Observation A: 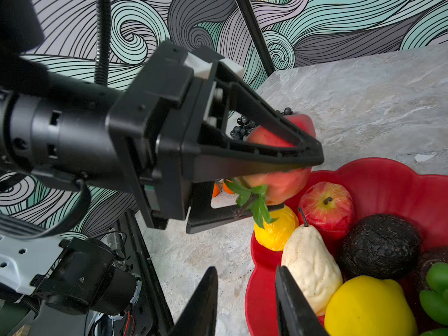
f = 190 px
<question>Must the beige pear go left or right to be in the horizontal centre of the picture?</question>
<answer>Left.</answer>
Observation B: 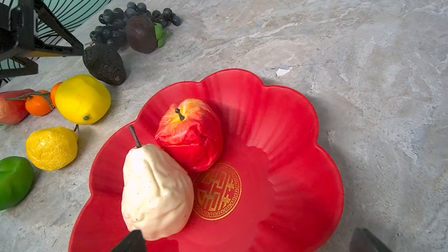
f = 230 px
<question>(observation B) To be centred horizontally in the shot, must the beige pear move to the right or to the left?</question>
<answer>Right.</answer>
